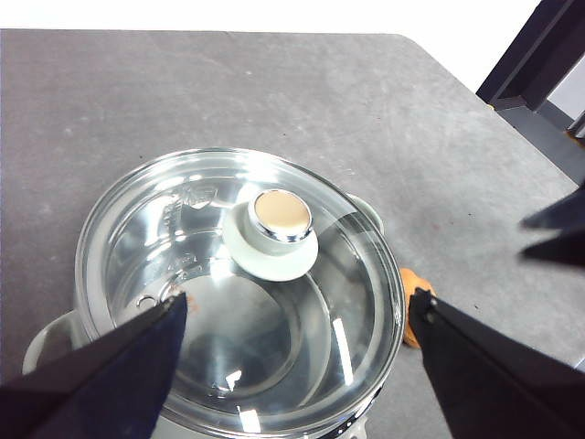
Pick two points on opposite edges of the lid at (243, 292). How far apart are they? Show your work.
Actual size: about 23.6 cm
Edge pixels: (130, 173), (356, 411)
Size in pixels = sqrt((356 - 130)^2 + (411 - 173)^2) = 328 px
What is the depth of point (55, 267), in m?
0.39
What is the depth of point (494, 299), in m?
0.57
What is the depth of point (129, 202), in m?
0.31
